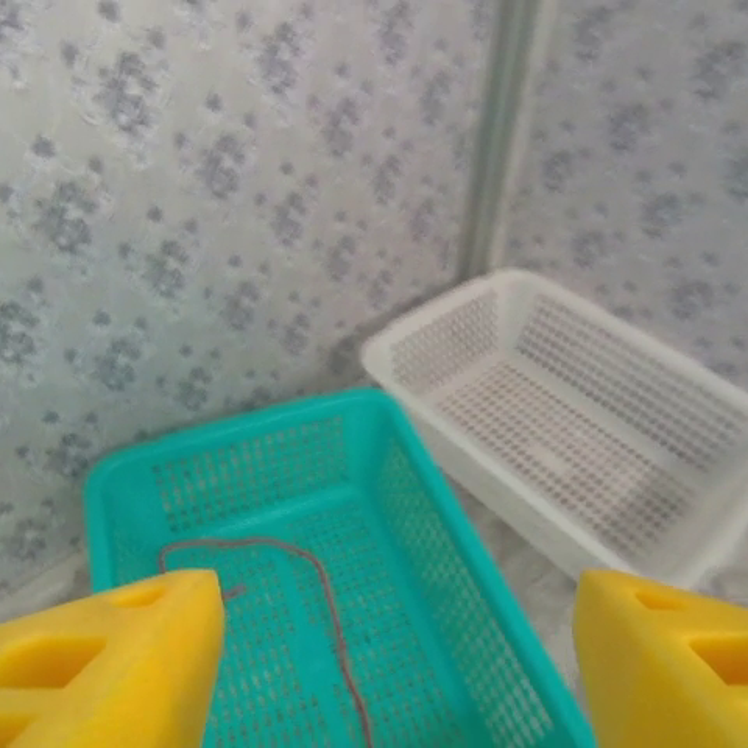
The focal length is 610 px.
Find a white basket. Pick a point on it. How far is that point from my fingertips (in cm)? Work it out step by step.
Where the fingertips would meet: at (396, 605), depth ≈ 9.3 cm
White basket: at (627, 460), depth ≈ 64.4 cm
Ahead = object depth - fingertip depth = 64.4 - 9.3 = 55.1 cm
Right of the fingertips ≈ 25.2 cm
Down from the fingertips ≈ 5.5 cm
Straight-line distance = √(ahead² + right² + down²) = √(55.1² + 25.2² + 5.5²) = 60.8 cm
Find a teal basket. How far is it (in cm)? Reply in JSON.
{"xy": [334, 476], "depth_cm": 58.3}
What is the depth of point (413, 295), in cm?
73.0
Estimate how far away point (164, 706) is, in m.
0.073
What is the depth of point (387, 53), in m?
0.502
